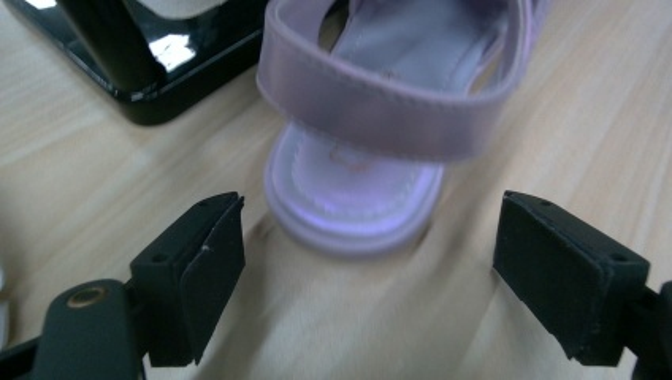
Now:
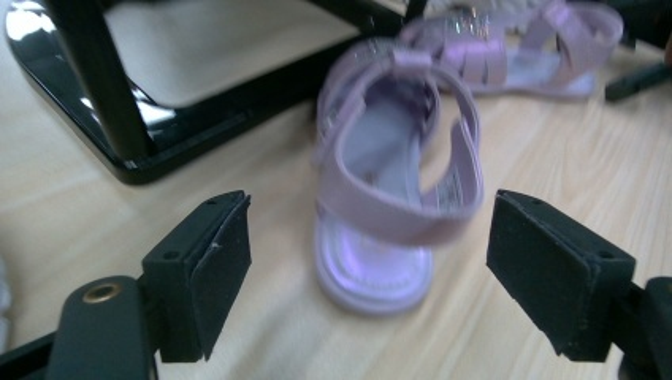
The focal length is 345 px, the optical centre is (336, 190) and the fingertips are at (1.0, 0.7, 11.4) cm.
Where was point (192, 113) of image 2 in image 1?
[210, 24]
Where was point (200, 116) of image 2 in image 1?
[219, 27]
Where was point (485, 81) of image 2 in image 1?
out of view
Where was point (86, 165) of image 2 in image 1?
[87, 104]
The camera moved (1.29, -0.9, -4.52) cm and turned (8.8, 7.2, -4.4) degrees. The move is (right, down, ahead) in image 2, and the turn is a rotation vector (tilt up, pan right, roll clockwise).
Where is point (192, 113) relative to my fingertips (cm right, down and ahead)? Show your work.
Match in image 1: (210, 24)
Lens distortion: small
Corrected for the turn = (210, 24) rotated by (-8.8, -7.2, 4.4) degrees = (179, 68)
Disparity in y = 68 - 113 = -45 px
Pixels from centre = 68 - 190 = -122 px
Depth = (focal length * move down - pixels from centre * move ahead) / disparity = (345 * (-0.9) - (-122) * (-4.52)) / (-45) = (-310.5 - 551.44) / (-45) = -861.94 / (-45) = 19.2 cm
Right of the camera = (x - centre x) * depth / focal length = (192 - 336) * 19.2 / 345 = -8.0 cm
Down from the camera = (y - centre y) * depth / focal length = (113 - 190) * 19.2 / 345 = -4.3 cm
Offset = (right, down, depth) - fingertips = (-8.0, -4.3, 19.2) - (1.0, 0.7, 11.4) = (-9.0, -5.0, 7.8) cm
Between the fingers? no
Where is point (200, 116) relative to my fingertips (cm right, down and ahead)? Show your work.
Match in image 1: (219, 27)
Lens distortion: small
Corrected for the turn = (219, 27) rotated by (-8.8, -7.2, 4.4) degrees = (188, 72)
Disparity in y = 72 - 116 = -44 px
Pixels from centre = 72 - 190 = -118 px
Depth = (focal length * move down - pixels from centre * move ahead) / disparity = (345 * (-0.9) - (-118) * (-4.52)) / (-44) = (-310.5 - 533.36) / (-44) = -843.86 / (-44) = 19.2 cm
Right of the camera = (x - centre x) * depth / focal length = (200 - 336) * 19.2 / 345 = -7.6 cm
Down from the camera = (y - centre y) * depth / focal length = (116 - 190) * 19.2 / 345 = -4.1 cm
Offset = (right, down, depth) - fingertips = (-7.6, -4.1, 19.2) - (1.0, 0.7, 11.4) = (-8.6, -4.8, 7.8) cm
Between the fingers? no
